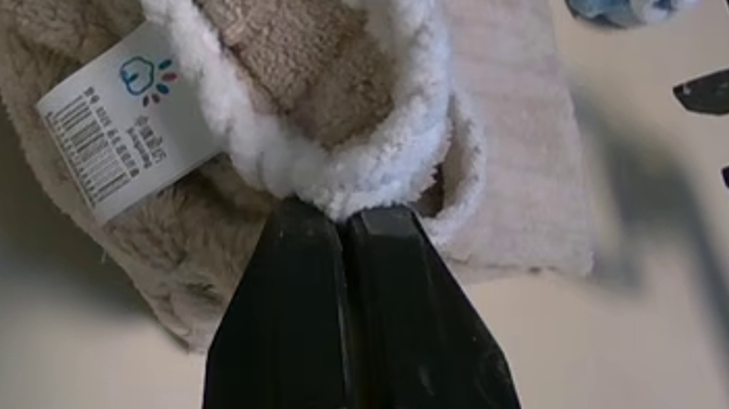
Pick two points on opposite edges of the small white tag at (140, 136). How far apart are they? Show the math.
Physical size ≈ 2.4 cm
Edge pixels: (96, 59), (168, 185)
Size in pixels = √((168 - 96)² + (185 - 59)²) = 145 px
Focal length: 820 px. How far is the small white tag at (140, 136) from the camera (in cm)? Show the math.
Distance = focal length · physical size / size in pixels = 820 · 2.4 / 145 = 13.6 cm
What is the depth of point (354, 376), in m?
0.09
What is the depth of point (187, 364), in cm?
22.6
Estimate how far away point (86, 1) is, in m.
0.14
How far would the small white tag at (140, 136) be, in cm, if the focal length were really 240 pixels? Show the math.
Distance = focal length · physical size / size in pixels = 240 · 2.4 / 145 = 4.0 cm
